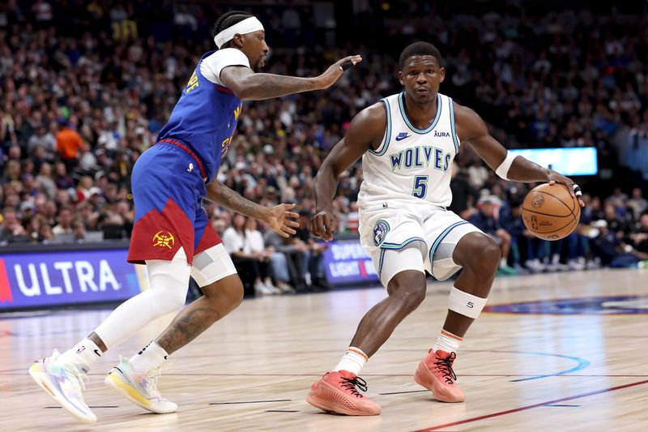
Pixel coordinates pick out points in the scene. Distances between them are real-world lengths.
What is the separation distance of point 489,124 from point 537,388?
2398cm

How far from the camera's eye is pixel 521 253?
21859 mm

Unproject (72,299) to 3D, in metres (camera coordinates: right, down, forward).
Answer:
(-3.47, 1.15, 13.85)

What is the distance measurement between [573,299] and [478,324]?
3.68 m

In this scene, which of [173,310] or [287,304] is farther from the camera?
[287,304]

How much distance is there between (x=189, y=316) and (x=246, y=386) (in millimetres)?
924

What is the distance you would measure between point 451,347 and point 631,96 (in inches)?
1017

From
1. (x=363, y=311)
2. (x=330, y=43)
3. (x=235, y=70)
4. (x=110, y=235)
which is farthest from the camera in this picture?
(x=330, y=43)

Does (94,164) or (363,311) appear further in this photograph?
(94,164)

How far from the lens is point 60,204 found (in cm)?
1568

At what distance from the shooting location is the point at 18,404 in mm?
5719

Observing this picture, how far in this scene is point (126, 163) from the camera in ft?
56.6

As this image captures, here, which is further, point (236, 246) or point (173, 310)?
point (236, 246)

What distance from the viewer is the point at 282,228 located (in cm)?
526

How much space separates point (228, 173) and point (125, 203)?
3259 millimetres

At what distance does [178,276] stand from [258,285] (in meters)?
11.5

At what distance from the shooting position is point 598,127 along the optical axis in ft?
94.5

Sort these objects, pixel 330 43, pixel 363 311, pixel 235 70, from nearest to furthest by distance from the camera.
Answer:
1. pixel 235 70
2. pixel 363 311
3. pixel 330 43

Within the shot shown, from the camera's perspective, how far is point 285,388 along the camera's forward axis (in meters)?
5.98

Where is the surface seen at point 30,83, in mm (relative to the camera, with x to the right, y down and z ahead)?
(-5604, -2520, 19172)

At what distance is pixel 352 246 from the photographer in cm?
1825

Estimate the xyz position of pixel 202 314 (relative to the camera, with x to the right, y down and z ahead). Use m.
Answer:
(-0.65, 0.53, 5.43)

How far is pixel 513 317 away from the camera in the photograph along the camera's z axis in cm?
1059
